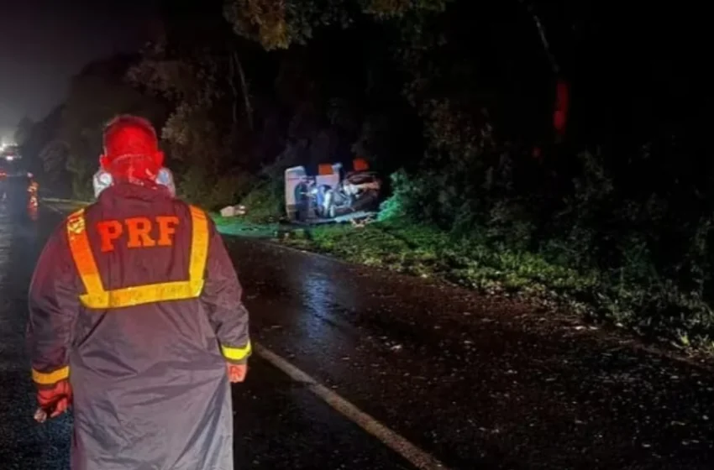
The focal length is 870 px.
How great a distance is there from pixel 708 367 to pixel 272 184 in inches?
820

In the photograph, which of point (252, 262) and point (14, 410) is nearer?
point (14, 410)

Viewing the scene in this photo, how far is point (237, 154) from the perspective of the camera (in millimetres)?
33312

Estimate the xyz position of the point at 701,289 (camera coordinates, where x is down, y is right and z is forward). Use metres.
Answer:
(0.63, 3.92, 9.85)

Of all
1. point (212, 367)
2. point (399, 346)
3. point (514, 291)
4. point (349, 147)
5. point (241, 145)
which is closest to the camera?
point (212, 367)

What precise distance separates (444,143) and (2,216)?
47.9 ft

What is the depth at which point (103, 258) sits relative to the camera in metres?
3.06

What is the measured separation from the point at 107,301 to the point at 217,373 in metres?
0.50

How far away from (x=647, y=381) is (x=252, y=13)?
8.83 m

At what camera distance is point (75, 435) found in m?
3.15

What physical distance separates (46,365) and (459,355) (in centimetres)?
534

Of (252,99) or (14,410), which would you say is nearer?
(14,410)

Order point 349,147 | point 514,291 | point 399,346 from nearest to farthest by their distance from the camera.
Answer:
point 399,346, point 514,291, point 349,147

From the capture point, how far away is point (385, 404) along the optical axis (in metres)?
6.51

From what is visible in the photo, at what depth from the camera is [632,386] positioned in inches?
274

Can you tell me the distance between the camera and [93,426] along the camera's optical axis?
3.07m

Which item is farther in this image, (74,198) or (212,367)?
(74,198)

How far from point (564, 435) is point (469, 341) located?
2795mm

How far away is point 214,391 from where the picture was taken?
3.25m

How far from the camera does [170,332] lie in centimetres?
313

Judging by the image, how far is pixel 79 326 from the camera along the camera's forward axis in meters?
3.10

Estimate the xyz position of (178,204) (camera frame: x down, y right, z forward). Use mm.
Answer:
(-115, -668, 3242)

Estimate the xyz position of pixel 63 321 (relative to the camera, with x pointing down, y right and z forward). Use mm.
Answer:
(307, -1036, 3057)
